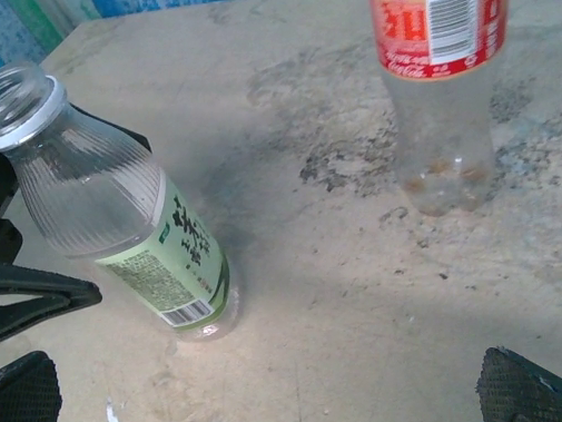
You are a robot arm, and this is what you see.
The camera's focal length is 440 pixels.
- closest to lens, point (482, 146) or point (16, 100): point (16, 100)
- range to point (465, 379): 23.7cm
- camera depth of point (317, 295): 29.6cm
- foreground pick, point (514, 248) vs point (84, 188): point (84, 188)
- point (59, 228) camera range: 19.9cm
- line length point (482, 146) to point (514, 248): 6.7cm
